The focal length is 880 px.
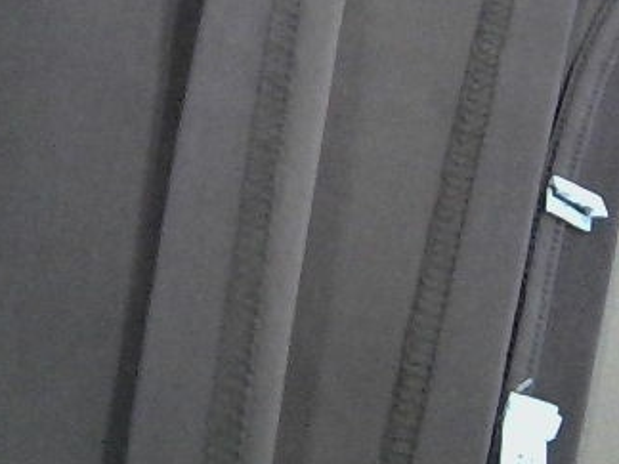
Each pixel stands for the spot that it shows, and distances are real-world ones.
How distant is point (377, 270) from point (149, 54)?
0.06 m

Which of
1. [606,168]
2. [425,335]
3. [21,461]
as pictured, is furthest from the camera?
[606,168]

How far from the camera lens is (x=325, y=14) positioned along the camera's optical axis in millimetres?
188

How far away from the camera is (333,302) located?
17.9 centimetres

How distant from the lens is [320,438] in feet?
0.57

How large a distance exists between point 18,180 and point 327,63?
67mm

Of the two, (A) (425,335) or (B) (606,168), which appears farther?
(B) (606,168)

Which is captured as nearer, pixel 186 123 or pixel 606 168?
pixel 186 123

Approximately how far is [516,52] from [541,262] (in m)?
0.05

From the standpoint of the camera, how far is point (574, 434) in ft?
0.63

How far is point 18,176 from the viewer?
0.541ft

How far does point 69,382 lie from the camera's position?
0.531ft

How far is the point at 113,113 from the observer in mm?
172

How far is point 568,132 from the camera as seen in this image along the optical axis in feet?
0.66

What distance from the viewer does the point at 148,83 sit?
0.575 feet

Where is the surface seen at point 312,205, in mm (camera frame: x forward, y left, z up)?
(181, -1, 5)

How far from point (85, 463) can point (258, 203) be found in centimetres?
5.9

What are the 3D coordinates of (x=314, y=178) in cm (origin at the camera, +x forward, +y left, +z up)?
(18.2, -0.1, 1.1)

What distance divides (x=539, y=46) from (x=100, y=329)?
0.12m

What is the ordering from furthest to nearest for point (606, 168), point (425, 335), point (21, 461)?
1. point (606, 168)
2. point (425, 335)
3. point (21, 461)

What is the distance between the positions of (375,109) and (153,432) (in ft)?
0.26

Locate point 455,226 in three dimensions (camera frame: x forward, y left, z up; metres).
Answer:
(0.188, -0.031, 0.001)
